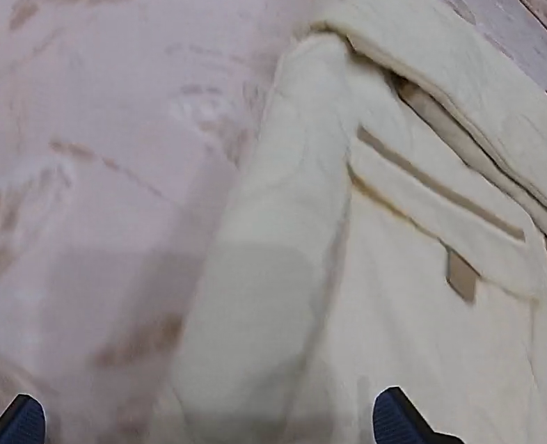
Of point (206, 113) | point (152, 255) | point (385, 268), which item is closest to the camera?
point (152, 255)

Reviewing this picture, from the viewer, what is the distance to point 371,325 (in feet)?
0.52

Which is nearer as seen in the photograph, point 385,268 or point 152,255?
point 152,255

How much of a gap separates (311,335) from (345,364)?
18mm

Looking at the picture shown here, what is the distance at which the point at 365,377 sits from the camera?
145 millimetres

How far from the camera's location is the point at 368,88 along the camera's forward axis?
240 millimetres

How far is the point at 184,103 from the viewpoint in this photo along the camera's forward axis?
0.654ft

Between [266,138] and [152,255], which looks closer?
[152,255]

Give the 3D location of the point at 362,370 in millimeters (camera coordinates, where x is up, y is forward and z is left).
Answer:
(-52, 146, -33)

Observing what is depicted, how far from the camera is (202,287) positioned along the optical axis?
0.13 meters

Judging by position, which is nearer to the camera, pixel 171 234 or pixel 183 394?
pixel 183 394

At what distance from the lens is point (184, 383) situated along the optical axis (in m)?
0.11

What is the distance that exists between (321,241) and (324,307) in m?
0.03

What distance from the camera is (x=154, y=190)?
16.8 centimetres

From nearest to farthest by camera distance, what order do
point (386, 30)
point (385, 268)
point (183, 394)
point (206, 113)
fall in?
point (183, 394)
point (385, 268)
point (206, 113)
point (386, 30)

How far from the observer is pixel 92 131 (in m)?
0.17

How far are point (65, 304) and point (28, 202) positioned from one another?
42mm

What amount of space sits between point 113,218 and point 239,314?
6.2 cm

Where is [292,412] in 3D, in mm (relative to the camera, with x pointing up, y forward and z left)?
(-60, 127, -7)

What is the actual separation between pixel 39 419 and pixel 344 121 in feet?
0.61

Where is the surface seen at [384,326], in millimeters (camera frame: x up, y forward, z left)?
(-39, 161, -44)

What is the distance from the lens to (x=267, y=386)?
0.12 m

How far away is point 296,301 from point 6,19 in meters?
0.20
